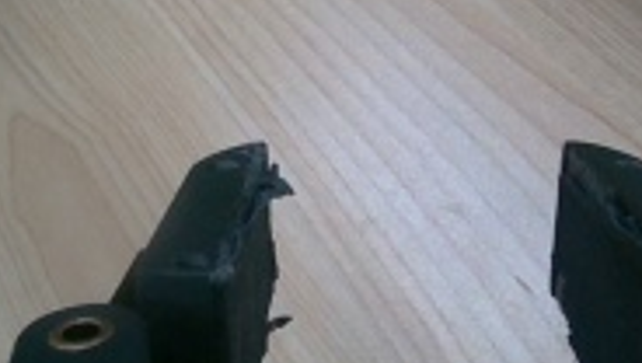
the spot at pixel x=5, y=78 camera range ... 234 millimetres.
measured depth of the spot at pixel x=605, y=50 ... 201 millimetres.
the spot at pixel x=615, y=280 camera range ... 85 millimetres.
